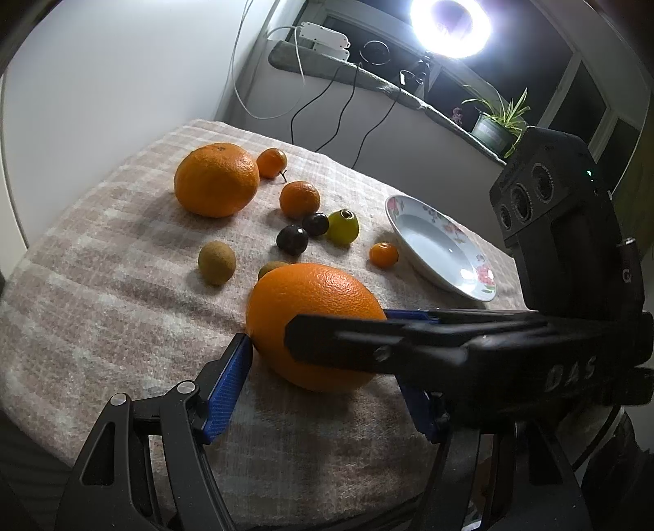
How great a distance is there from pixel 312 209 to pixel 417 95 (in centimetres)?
135.8

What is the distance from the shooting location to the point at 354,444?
117 mm

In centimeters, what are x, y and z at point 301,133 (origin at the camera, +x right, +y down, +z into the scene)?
(-5.6, -36.5, 58.9)

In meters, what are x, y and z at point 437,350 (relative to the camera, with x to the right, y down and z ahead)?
(0.030, 0.021, 0.059)

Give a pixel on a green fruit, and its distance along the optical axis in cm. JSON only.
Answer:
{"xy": [342, 227], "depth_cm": 23.2}

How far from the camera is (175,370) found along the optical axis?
10.6 cm

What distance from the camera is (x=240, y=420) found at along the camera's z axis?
105 mm

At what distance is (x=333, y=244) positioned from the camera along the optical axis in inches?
9.45

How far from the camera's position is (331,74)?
482mm

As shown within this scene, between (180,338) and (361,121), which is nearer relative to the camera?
(180,338)

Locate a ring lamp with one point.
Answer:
(449, 24)

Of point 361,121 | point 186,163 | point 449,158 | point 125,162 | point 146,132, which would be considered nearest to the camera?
point 186,163

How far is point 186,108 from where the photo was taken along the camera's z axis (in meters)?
0.319

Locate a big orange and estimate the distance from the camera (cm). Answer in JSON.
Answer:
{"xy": [314, 302], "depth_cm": 10.6}

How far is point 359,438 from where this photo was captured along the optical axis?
120mm

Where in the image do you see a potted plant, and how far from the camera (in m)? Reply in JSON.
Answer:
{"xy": [498, 119], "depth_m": 0.559}

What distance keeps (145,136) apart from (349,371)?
36.8 cm

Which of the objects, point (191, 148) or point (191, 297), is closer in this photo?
point (191, 297)

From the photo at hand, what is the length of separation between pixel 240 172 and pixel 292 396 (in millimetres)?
161

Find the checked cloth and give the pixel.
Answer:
(102, 294)

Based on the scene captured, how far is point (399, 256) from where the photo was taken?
0.268 metres

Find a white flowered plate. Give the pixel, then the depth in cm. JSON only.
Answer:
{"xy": [442, 249], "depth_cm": 32.3}

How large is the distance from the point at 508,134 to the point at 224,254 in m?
0.916
